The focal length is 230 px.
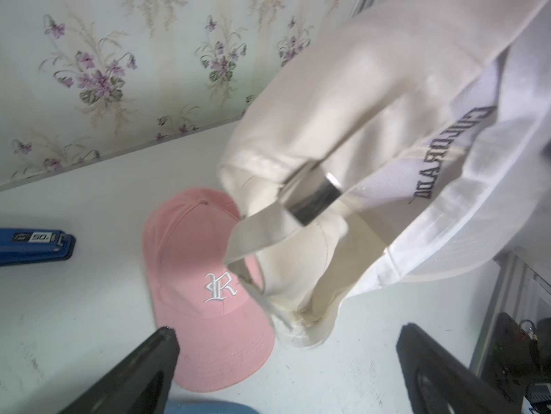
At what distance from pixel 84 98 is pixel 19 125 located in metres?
0.093

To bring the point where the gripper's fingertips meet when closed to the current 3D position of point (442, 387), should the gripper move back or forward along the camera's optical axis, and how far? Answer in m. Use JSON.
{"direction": "back", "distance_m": 0.027}

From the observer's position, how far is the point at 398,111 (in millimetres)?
97

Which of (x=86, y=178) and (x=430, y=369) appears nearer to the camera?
(x=430, y=369)

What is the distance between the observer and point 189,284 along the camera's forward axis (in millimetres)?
305

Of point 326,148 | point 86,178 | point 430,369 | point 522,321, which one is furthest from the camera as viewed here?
point 522,321

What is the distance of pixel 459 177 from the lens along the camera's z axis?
160mm

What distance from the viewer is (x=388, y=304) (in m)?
0.444

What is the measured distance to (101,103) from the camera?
0.422m

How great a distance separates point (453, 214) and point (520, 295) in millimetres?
643

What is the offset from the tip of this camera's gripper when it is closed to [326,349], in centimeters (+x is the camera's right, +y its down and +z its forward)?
(7.9, 16.7, 28.1)

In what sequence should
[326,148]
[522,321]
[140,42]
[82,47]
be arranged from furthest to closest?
[522,321], [140,42], [82,47], [326,148]

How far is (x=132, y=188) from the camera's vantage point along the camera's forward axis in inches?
17.33

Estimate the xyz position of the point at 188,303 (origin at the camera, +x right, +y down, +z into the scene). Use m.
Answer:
(-0.114, 0.118, 0.314)

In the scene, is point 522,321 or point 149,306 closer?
point 149,306

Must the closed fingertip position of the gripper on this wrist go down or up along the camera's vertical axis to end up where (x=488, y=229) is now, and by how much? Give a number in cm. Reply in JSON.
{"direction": "up", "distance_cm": 3.1}

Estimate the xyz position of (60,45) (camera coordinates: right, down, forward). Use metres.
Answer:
(-0.301, -0.213, 0.343)

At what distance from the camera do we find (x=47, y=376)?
291 mm

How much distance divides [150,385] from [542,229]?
86.9 cm

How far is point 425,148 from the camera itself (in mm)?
168

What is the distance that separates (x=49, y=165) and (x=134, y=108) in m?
0.170

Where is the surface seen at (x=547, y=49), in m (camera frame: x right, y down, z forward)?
(0.139, -0.075, 0.109)

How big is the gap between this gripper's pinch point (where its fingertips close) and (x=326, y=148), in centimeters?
7.7

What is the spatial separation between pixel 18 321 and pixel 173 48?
44.5 cm

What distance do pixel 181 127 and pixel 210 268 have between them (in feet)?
1.240

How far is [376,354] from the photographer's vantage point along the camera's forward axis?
39.1 centimetres
